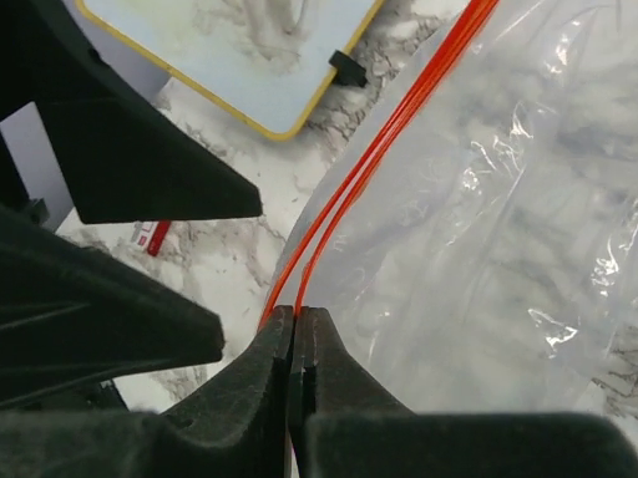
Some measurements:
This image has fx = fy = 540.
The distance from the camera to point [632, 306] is 30.3 cm.
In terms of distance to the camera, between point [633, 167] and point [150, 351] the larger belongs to point [633, 167].
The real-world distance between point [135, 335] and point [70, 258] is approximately 2.5 cm.
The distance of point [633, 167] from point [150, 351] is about 31.2 cm.
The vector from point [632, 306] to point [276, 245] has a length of 26.7 cm.
